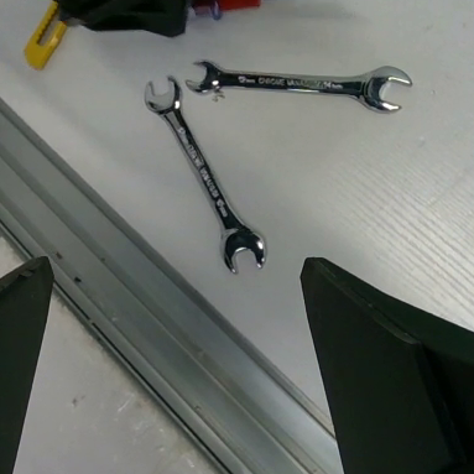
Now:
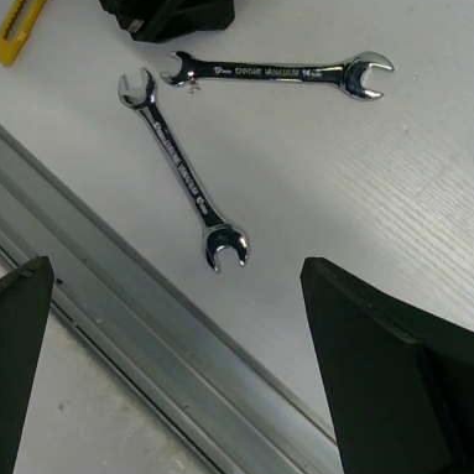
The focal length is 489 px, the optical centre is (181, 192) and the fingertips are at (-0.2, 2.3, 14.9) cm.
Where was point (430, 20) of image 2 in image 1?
[447, 38]
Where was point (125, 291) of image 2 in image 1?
[142, 290]
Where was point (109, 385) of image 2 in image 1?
[123, 382]
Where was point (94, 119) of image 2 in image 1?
[120, 123]
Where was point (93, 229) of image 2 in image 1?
[113, 229]
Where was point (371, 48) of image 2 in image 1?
[390, 63]
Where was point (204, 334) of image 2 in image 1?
[217, 334]
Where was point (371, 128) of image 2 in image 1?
[389, 139]
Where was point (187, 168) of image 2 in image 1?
[209, 171]
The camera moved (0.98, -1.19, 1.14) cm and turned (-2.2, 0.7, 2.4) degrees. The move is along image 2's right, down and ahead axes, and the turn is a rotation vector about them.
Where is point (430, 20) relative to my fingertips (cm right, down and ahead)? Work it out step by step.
Match in image 1: (447, 38)
Lens distortion: small
Without the rotation = (447, 38) rotated by (2.2, -0.7, -2.4) degrees = (436, 7)
Disparity in y = 7 - 20 = -13 px
Pixels from centre = 7 - 192 = -185 px
Depth = (focal length * move down - pixels from centre * move ahead) / disparity = (489 * (-1.19) - (-185) * 1.14) / (-13) = (-581.91 - (-210.9)) / (-13) = -371.01 / (-13) = 28.5 cm
Right of the camera ≈ 14.7 cm
Down from the camera ≈ -10.2 cm
From the fingertips = (right, down, depth) - fingertips = (14.7, -10.2, 28.5) - (-0.2, 2.3, 14.9) = (14.9, -12.5, 13.6) cm
Between the fingers? no
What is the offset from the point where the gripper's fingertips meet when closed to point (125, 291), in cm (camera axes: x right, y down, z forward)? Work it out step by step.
Match in image 1: (142, 290)
Lens distortion: small
Without the rotation = (142, 290) rotated by (2.2, -0.7, -2.4) degrees = (140, 272)
Disparity in y = 272 - 291 = -19 px
Pixels from centre = 272 - 192 = 80 px
Depth = (focal length * move down - pixels from centre * move ahead) / disparity = (489 * (-1.19) - 80 * 1.14) / (-19) = (-581.91 - 91.2) / (-19) = -673.11 / (-19) = 35.4 cm
Right of the camera = (x - centre x) * depth / focal length = (125 - 181) * 35.4 / 489 = -4.1 cm
Down from the camera = (y - centre y) * depth / focal length = (291 - 192) * 35.4 / 489 = 7.2 cm
From the fingertips = (right, down, depth) - fingertips = (-4.1, 7.2, 35.4) - (-0.2, 2.3, 14.9) = (-3.9, 4.9, 20.5) cm
Between the fingers? no
